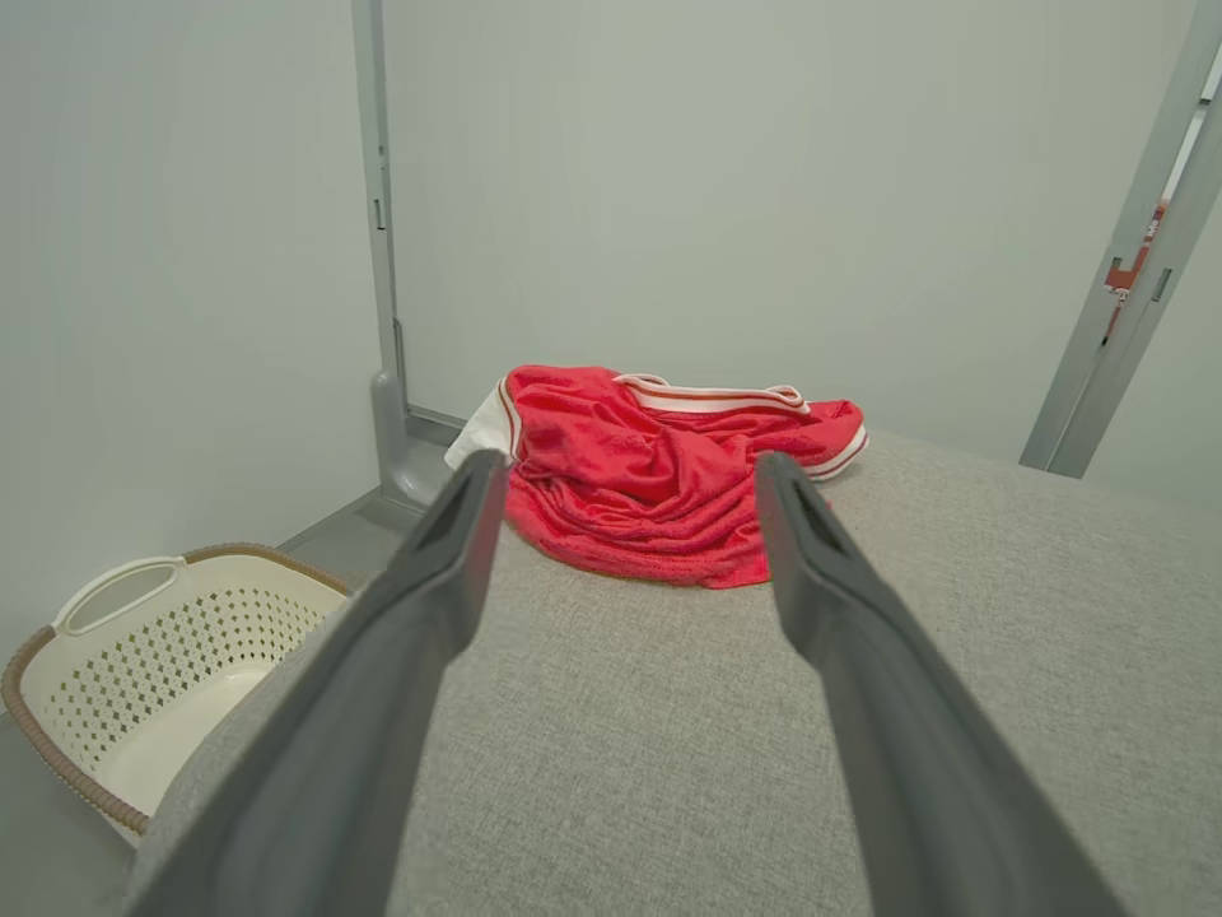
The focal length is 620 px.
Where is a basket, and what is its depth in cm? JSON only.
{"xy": [178, 628], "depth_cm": 61.8}
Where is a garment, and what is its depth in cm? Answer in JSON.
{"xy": [630, 447], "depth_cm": 36.2}
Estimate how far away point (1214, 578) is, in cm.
35.4
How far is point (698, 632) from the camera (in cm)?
29.5
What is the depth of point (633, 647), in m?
0.29
